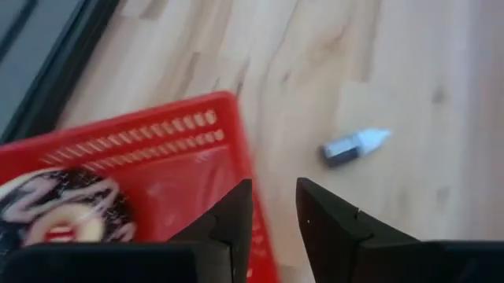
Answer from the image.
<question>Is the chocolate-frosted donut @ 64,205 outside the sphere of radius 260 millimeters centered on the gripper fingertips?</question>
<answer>no</answer>
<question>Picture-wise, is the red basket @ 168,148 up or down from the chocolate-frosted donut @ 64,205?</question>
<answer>up</answer>
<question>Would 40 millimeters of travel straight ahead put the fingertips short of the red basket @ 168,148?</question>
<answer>yes</answer>
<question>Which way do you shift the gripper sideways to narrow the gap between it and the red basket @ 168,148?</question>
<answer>left</answer>
